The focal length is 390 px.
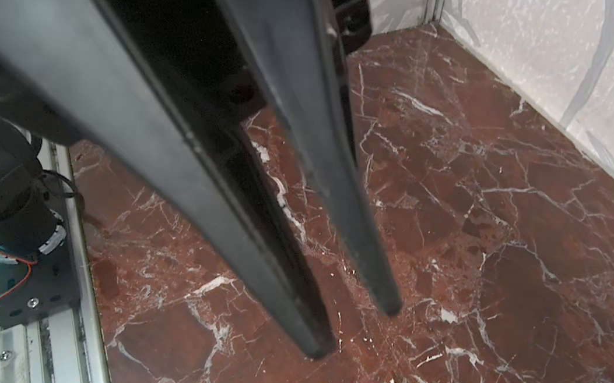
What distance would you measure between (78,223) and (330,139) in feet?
1.758

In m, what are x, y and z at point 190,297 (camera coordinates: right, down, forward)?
(-0.123, 0.113, 0.453)

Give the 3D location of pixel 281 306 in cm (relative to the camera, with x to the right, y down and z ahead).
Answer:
(-0.4, 2.0, 7.3)

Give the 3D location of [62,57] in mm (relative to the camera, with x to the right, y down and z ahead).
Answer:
(-39, -20, 75)

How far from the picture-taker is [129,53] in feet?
0.243

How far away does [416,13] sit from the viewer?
88.3 centimetres

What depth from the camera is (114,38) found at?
7.4 centimetres

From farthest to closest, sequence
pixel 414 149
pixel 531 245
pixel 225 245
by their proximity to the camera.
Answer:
pixel 414 149, pixel 531 245, pixel 225 245

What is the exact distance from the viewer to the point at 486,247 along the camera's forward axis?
1.562 feet

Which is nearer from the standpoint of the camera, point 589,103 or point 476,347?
point 476,347

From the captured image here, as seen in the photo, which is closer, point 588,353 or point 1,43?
point 1,43

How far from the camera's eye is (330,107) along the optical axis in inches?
2.80

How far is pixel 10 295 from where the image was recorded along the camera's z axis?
0.455m

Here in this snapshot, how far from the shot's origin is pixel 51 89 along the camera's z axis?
0.076 metres

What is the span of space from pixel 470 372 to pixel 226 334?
0.260 metres

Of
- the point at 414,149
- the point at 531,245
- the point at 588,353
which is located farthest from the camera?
the point at 414,149

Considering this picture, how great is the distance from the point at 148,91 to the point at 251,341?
14.98 inches

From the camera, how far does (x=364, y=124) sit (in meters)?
0.641

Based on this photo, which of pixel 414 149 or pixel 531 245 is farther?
pixel 414 149

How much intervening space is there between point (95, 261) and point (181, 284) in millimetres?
104

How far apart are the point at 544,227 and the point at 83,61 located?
55.6 cm

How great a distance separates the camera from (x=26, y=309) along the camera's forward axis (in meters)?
0.444

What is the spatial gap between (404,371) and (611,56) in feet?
1.788
